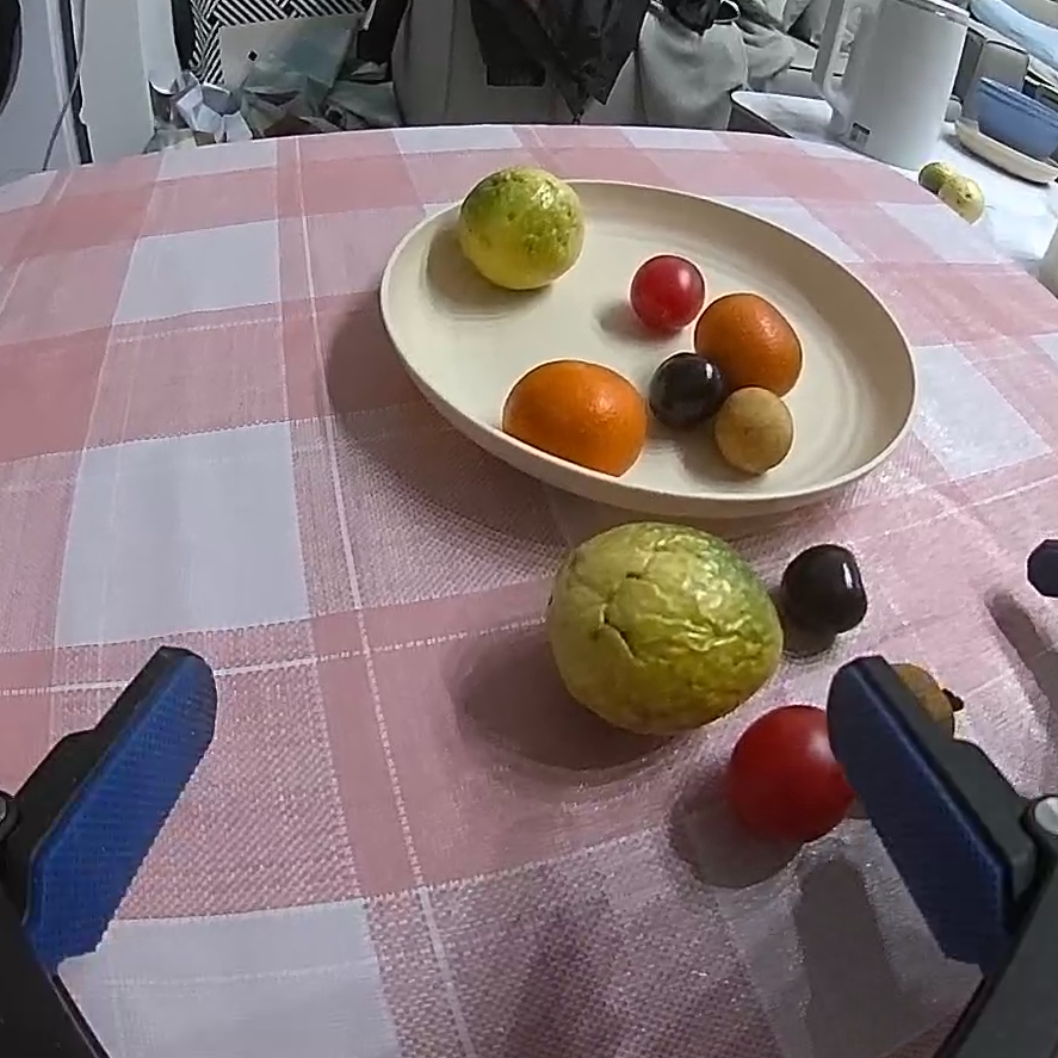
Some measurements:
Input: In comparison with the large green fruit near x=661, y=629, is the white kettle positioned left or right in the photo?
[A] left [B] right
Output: [B] right
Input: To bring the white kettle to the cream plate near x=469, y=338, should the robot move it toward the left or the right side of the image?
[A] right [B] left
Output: [B] left
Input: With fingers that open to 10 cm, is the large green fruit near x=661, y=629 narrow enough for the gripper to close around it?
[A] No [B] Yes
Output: [B] Yes
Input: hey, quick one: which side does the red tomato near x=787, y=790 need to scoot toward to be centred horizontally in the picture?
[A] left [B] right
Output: [A] left
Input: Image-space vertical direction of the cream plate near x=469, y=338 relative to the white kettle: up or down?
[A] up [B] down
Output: [B] down
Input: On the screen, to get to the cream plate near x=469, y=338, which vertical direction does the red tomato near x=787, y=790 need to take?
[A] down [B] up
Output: [B] up
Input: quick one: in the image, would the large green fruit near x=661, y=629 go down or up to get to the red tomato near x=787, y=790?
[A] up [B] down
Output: [B] down
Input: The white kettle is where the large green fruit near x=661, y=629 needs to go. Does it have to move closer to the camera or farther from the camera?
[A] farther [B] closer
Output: [A] farther
